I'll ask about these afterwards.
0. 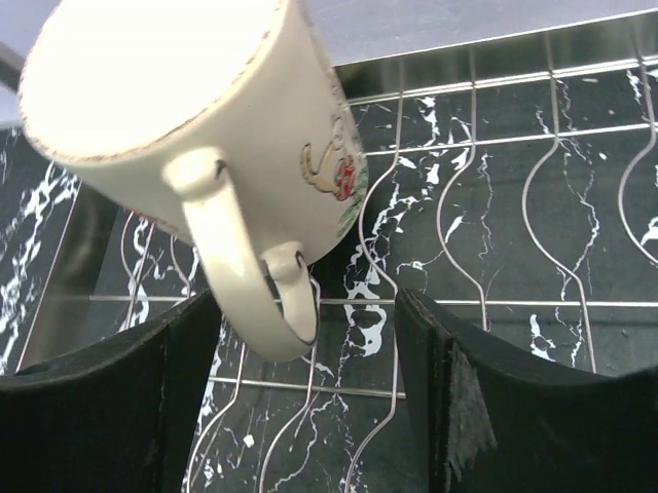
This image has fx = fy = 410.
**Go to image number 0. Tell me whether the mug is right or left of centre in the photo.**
left

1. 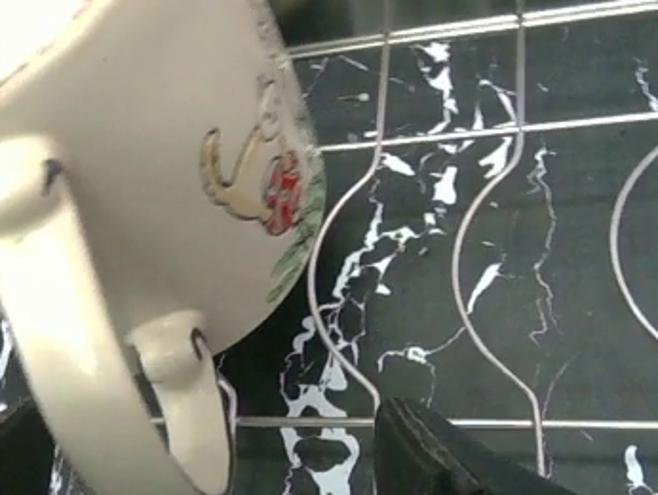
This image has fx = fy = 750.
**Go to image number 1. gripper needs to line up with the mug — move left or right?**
left

